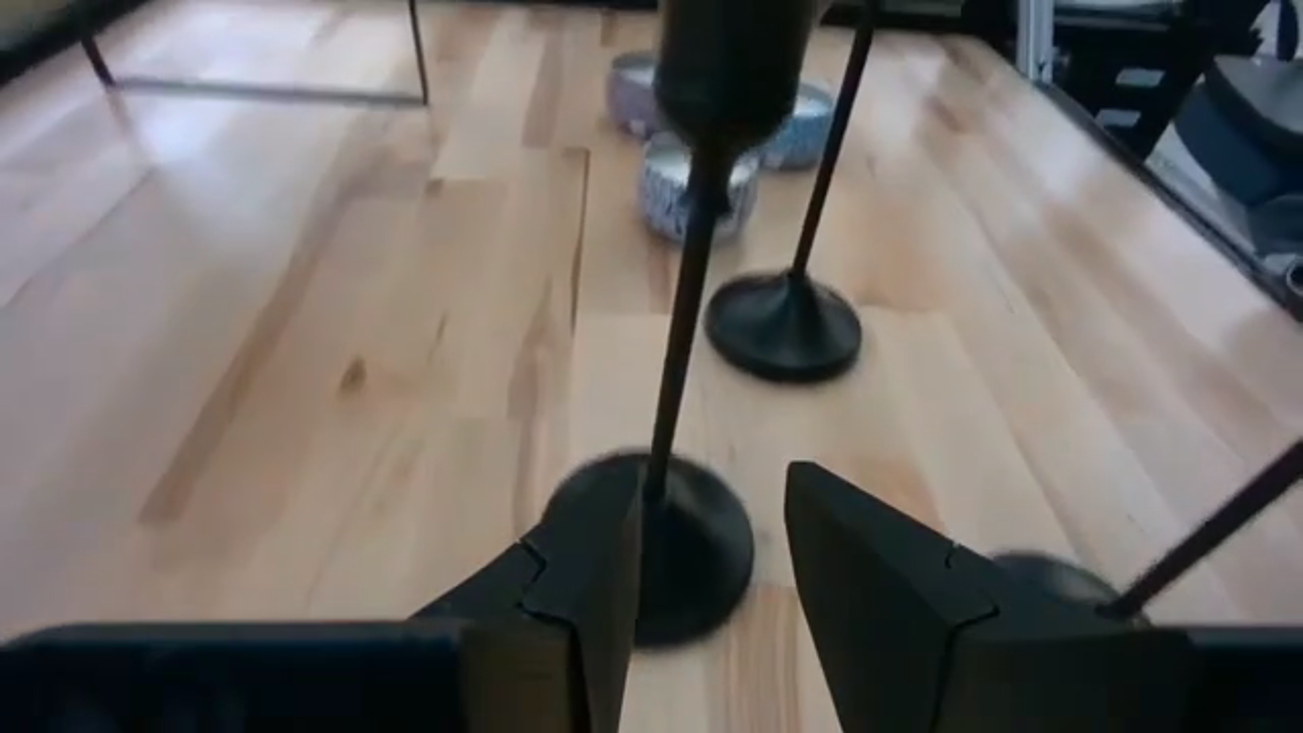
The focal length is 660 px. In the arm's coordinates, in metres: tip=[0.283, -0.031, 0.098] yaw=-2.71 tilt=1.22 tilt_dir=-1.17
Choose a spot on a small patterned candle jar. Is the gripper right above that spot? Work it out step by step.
Small patterned candle jar: pixel (632, 98)
Where the gripper would land: below the image
Gap right in the image ≈ -0.023 m
Gap up in the image ≈ 0.346 m
Image right, in the arm's axes = (cos(yaw), sin(yaw)) = (cos(-2.71), sin(-2.71)) = (-0.908, -0.418)
Image up, in the arm's axes = (-sin(yaw), cos(yaw)) = (0.418, -0.908)
Move = gap right * image right + gap up * image up = -0.023 * (-0.908, -0.418) + 0.346 * (0.418, -0.908) = (0.166, -0.305) m
Target = tip + move = (0.283, -0.031) + (0.166, -0.305) = (0.449, -0.336) m
Distance to move = sqrt(0.166^2 + (-0.305)^2) = 0.347 m
Lined up (within 0.02 m)? 0.347 >= 0.02, so no
